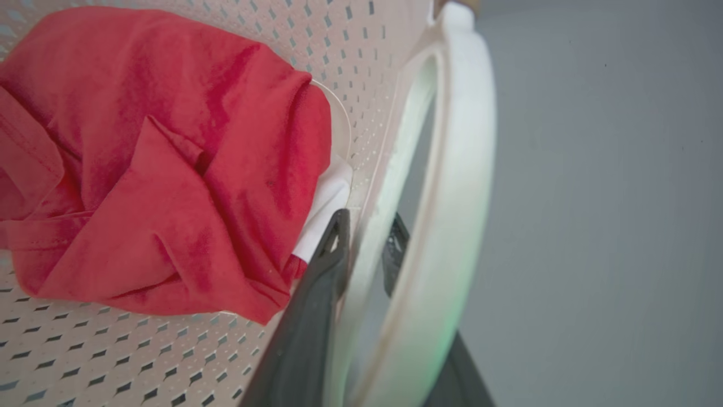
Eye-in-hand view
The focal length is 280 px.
Query: How far does point (159, 181) sit from point (144, 243)? Give it in millimetres.
Result: 36
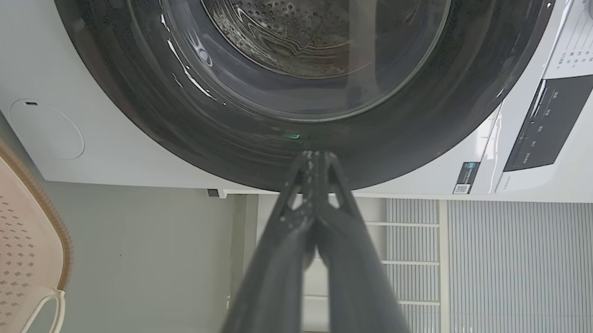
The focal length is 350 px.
Query: How far does point (431, 107) sit from the basket near (0, 230)? Give it in millimetres.
Result: 592
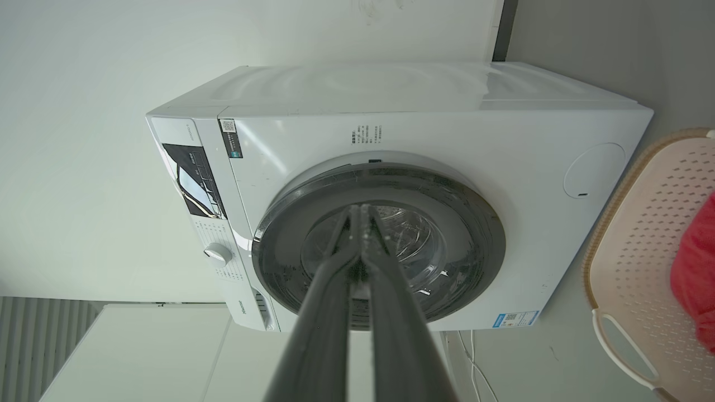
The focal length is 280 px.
Query: How far does point (447, 26) sit from the basket near (637, 235)? Give it in millimetres.
Result: 811
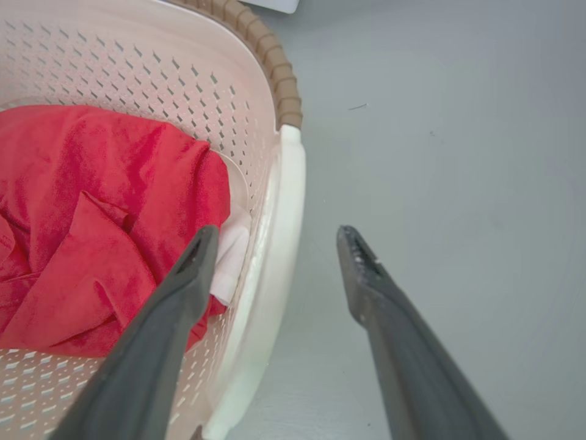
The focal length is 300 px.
Query: How far does the red cloth near (66, 184) sit from point (94, 165)? Give it in millimetres.
Result: 23
